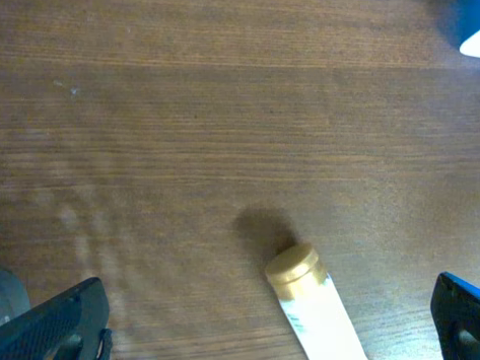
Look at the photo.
In 3D, how far are the fingertips from the gold cap? Roughly is fine.
=> 17 cm
